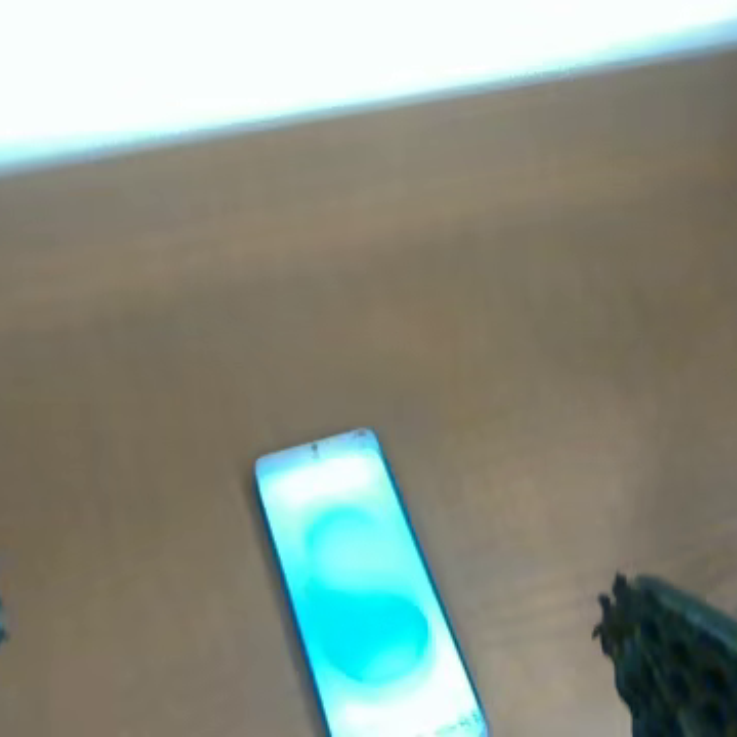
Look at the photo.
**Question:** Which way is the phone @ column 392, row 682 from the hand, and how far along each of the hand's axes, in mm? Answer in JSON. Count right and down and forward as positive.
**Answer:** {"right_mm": 39, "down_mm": 211, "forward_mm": 156}

